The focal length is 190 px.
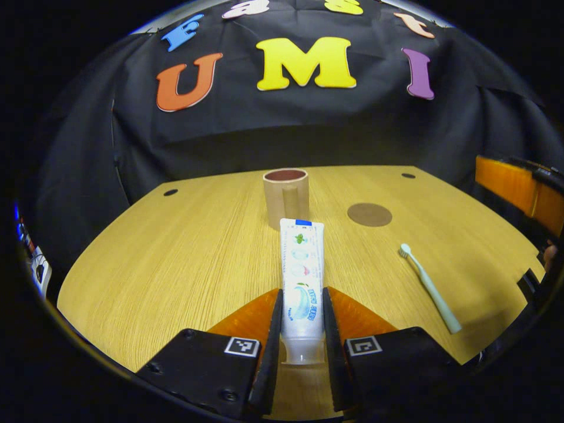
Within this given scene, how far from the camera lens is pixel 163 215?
1.342 feet

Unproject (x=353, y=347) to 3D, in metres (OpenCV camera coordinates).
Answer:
(0.028, 0.066, 0.055)

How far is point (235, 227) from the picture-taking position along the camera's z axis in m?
0.34

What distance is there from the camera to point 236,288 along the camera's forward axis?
20.9 centimetres

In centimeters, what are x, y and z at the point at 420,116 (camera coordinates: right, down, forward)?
(53.2, -44.2, 50.1)

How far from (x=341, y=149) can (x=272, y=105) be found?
299 mm

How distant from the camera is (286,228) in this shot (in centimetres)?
15.0

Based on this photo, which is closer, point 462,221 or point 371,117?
point 462,221

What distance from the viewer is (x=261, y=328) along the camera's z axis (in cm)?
8.6

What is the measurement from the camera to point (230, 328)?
0.08m

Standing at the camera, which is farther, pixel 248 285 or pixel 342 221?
pixel 342 221

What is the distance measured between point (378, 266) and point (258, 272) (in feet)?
0.53

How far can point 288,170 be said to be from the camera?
1.029 feet

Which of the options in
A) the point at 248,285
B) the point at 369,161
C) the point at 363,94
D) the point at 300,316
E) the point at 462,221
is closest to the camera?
the point at 300,316

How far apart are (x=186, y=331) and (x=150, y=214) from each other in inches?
18.73

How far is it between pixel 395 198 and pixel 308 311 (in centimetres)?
38.9

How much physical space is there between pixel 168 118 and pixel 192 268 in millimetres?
639

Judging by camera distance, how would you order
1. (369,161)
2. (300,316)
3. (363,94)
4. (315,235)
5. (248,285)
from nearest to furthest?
1. (300,316)
2. (315,235)
3. (248,285)
4. (363,94)
5. (369,161)

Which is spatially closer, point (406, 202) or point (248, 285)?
point (248, 285)

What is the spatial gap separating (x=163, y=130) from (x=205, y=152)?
0.22 meters

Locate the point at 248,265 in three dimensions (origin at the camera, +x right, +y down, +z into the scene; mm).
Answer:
(-48, 83, 246)

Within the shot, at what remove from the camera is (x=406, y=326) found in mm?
127

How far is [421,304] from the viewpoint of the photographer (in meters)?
0.15
